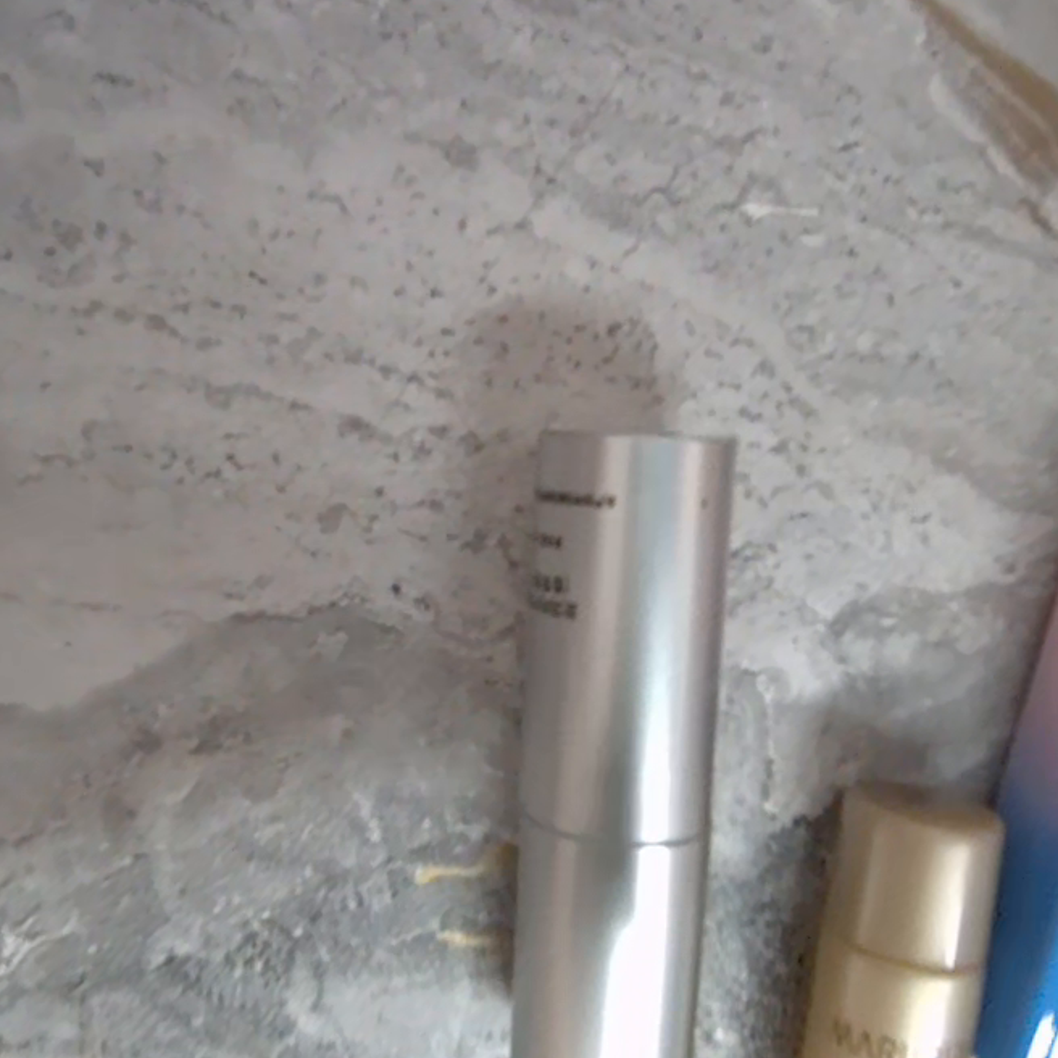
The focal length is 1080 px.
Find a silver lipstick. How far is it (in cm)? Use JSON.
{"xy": [613, 774], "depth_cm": 11.7}
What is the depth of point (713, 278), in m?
0.133
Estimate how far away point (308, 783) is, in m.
0.134
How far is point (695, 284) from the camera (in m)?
0.133
